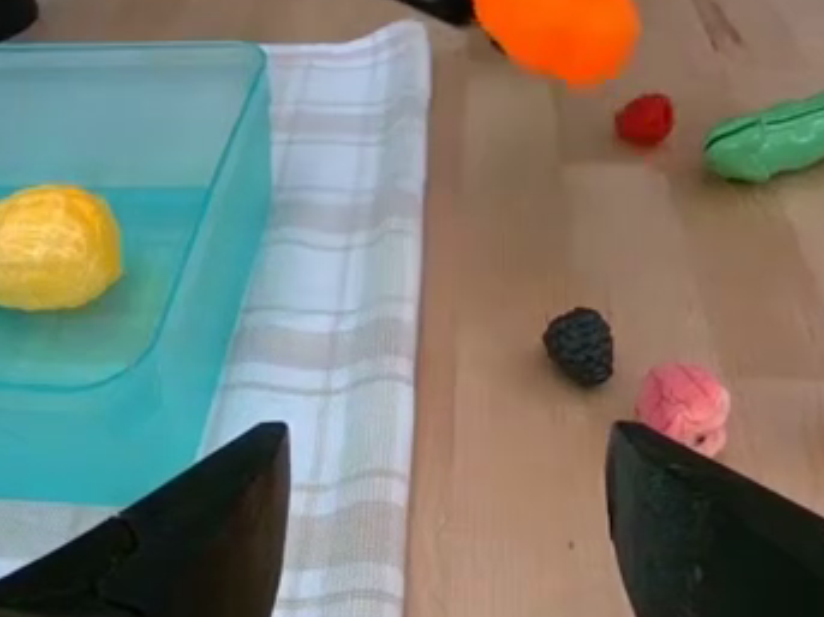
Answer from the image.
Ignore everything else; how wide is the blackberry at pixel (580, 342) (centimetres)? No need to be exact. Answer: 2 centimetres.
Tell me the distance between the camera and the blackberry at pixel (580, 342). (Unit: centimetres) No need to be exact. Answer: 26 centimetres.
